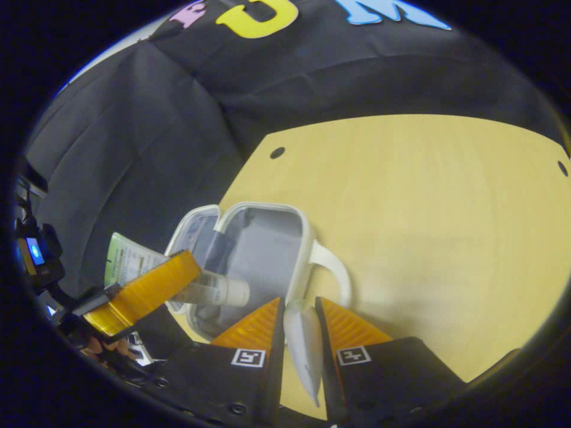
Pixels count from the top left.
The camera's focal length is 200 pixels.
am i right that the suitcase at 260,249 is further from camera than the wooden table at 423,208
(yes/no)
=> yes
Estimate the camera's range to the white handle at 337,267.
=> 22.7 centimetres
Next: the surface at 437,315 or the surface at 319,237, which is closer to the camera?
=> the surface at 437,315
